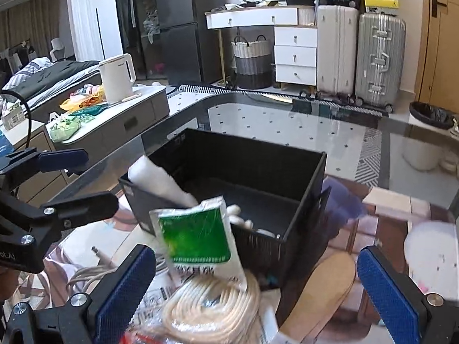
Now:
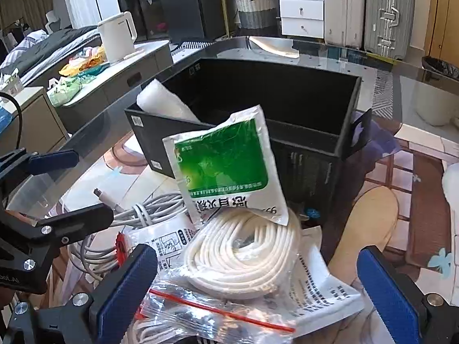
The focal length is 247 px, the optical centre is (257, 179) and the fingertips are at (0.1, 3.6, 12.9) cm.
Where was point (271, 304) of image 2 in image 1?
out of view
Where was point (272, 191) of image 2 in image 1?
[234, 265]
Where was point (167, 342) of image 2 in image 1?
out of view
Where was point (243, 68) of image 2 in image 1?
[223, 142]
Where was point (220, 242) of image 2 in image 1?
[192, 301]
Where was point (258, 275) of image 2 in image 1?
[219, 329]
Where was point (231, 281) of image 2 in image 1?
[198, 332]
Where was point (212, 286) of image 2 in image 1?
[184, 335]
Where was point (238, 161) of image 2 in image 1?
[207, 239]
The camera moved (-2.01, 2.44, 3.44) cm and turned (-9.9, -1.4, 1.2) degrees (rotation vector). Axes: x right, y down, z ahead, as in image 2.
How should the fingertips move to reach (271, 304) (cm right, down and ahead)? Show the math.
Match in image 1: out of view, so can't triangulate
Depth ≈ 11.8 cm
Right of the camera ≈ 0.8 cm
Down from the camera ≈ 6.6 cm
From the fingertips = (right, down, depth) − fingertips = (0.8, 6.6, 11.8) − (0.1, 3.6, 12.9) = (0.7, 3.0, -1.1) cm
Between the fingers? no
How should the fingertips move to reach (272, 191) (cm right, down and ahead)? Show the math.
Match in image 1: (234, 265)
Lens distortion: small
Corrected for the turn = (234, 265) rotated by (9.9, 1.4, -1.2) degrees = (242, 220)
Disparity in x = 242 − 272 = -30 px
Pixels from centre = 242 − 257 = -15 px
Depth = (focal length × move right − pixels from centre × move ahead) ÷ disparity = (247 × (-2.01) − (-15) × 3.44) ÷ (-30) = (-496.47 − (-51.6)) ÷ (-30) = -444.87 ÷ (-30) = 14.8 cm
Right of the camera = (x − centre x) × depth ÷ focal length = (272 − 257) × 14.8 ÷ 247 = 0.9 cm
Down from the camera = (y − centre y) × depth ÷ focal length = (191 − 179) × 14.8 ÷ 247 = 0.7 cm
From the fingertips = (right, down, depth) − fingertips = (0.9, 0.7, 14.8) − (0.1, 3.6, 12.9) = (0.8, -2.9, 1.9) cm
Between the fingers? no
